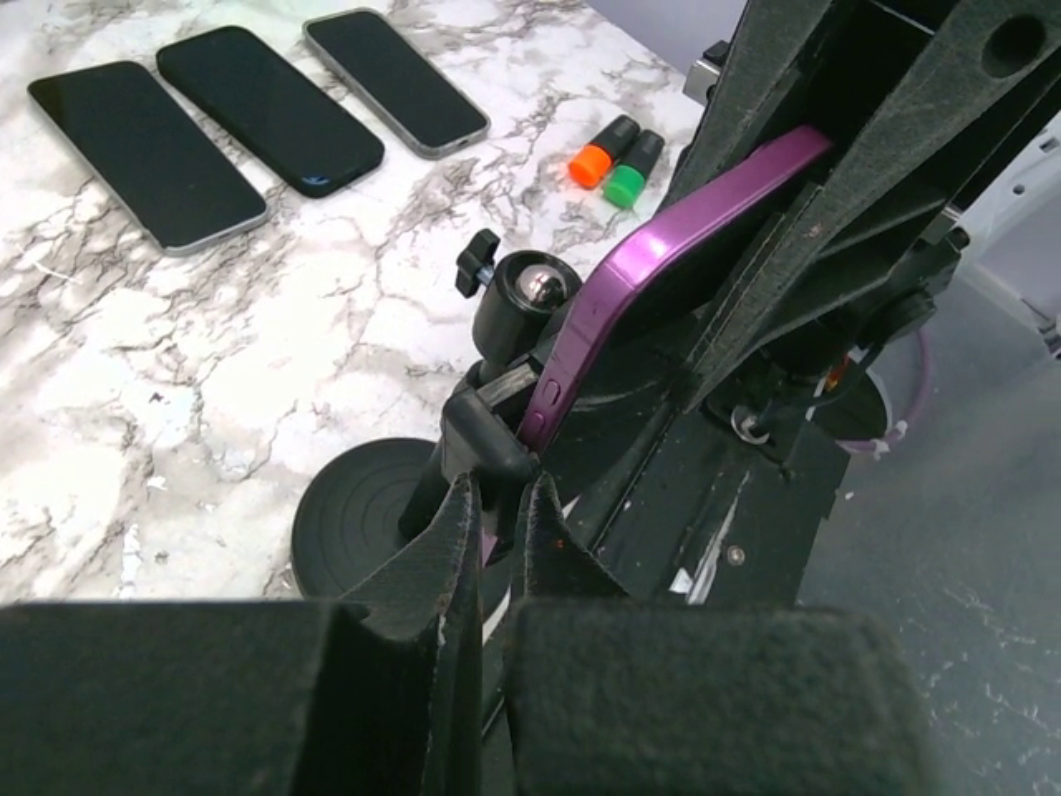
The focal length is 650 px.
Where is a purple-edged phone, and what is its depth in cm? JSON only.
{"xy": [657, 244], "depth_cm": 9.8}
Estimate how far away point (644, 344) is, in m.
0.120
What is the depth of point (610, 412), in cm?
14.0
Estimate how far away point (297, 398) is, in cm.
35.7
